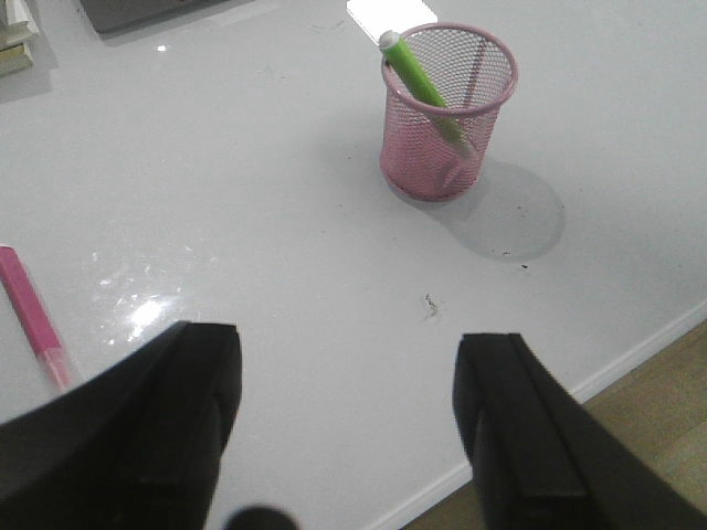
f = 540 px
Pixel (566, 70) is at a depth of 0.502 meters.
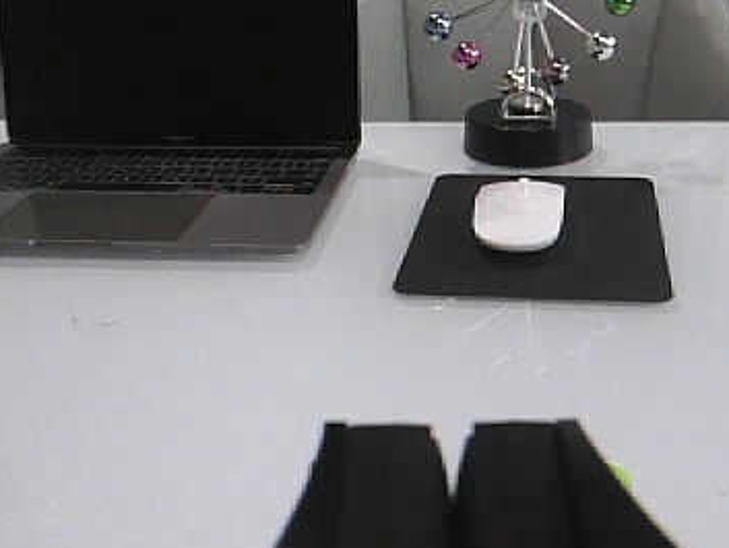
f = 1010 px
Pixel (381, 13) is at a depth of 1.026 meters.
